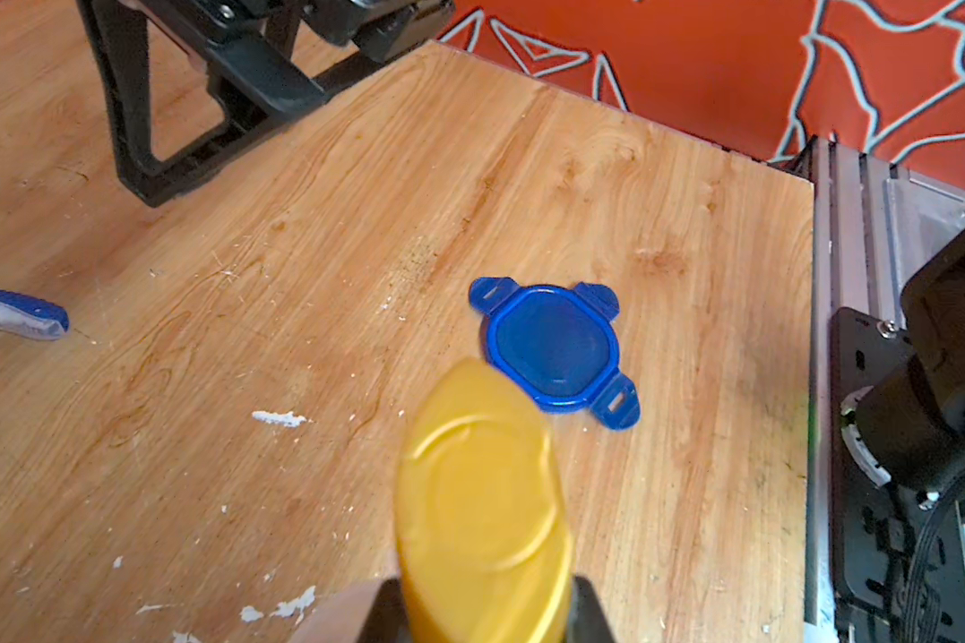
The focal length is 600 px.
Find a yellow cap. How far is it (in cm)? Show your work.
Location: (479, 512)
Edges: (398, 558), (571, 535)
Size in the image = sqrt((571 - 398)^2 + (558 - 535)^2) = 175 px
True size ≈ 2.4 cm
Distance from the camera = focal length * true size / size in the image = 600 * 2.4 / 175 = 8.2 cm
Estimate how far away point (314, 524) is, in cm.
30.0
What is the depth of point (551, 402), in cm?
35.6
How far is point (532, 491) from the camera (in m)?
0.087
